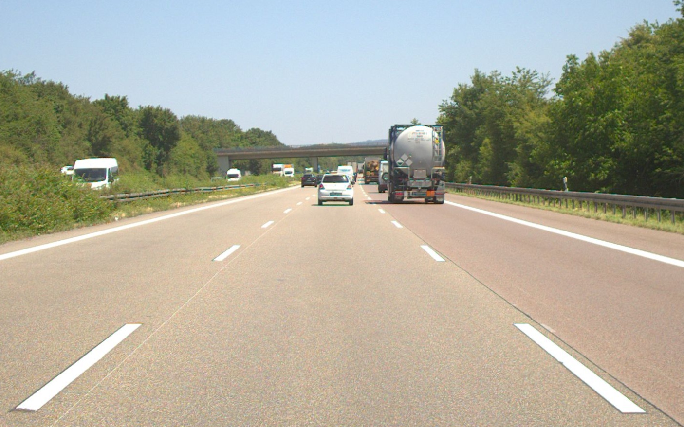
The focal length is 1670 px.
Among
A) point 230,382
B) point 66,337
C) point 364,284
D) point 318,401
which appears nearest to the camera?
point 318,401

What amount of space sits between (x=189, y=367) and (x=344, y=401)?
7.10 ft

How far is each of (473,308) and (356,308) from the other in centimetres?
130

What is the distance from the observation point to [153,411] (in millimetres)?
10540

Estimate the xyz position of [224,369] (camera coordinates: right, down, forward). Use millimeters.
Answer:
(-898, 1184, 12747)

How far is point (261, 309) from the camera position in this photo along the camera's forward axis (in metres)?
18.3

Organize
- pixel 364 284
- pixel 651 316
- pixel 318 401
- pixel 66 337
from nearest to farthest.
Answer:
1. pixel 318 401
2. pixel 66 337
3. pixel 651 316
4. pixel 364 284

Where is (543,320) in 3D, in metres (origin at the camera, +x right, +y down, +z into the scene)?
(2.06, 1.09, 17.11)

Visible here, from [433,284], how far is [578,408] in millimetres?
11566

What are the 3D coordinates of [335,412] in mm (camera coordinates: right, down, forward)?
(-41, 1255, 10624)

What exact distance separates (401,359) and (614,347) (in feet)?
7.12

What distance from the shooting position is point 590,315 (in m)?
17.8

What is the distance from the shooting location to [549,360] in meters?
13.5

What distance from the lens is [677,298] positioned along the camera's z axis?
66.0 ft

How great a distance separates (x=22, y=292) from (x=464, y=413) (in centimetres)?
1100

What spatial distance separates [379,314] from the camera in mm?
17688

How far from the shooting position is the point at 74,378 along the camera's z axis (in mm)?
12089

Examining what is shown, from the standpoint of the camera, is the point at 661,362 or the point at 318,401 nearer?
the point at 318,401

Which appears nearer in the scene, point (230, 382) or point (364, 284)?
point (230, 382)

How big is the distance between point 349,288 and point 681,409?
11.3 metres

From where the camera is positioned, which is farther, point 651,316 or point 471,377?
point 651,316

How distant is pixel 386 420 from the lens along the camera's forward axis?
405 inches

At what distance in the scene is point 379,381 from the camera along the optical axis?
12.1 meters
